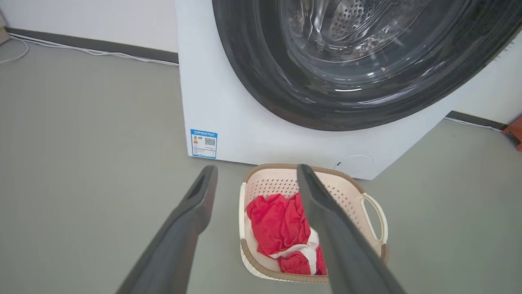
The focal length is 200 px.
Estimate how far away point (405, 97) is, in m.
0.40
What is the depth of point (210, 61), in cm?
37.0
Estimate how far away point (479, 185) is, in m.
0.78
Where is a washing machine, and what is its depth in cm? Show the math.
Position in the image: (323, 80)
Endpoints: (181, 89), (471, 89)
Size in pixels = 471 - 181 = 290 px
True size: about 61.0 cm
Depth = focal length * true size / size in pixels = 200 * 61.0 / 290 = 42.1 cm
